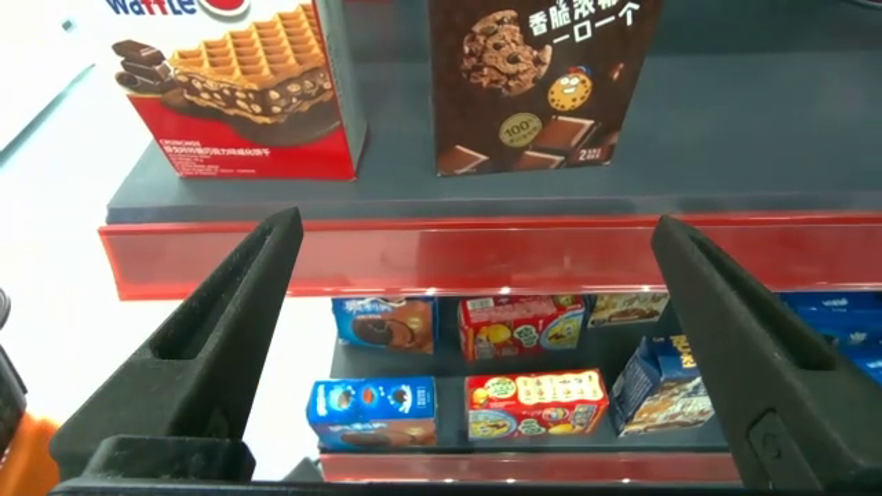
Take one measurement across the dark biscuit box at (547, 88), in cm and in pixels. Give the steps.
Real size ≈ 8.1 cm
Endpoints: (433, 88), (634, 88)
Apparent size = 634 − 433 = 201 px
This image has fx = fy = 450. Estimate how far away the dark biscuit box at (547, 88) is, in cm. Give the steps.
Distance = focal length × real size / apparent size = 450 × 8.1 / 201 = 18.1 cm
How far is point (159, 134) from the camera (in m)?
0.203
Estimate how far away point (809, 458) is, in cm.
7.1
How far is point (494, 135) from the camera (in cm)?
19.6
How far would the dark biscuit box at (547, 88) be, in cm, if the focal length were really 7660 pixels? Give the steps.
Distance = focal length × real size / apparent size = 7660 × 8.1 / 201 = 308.7 cm
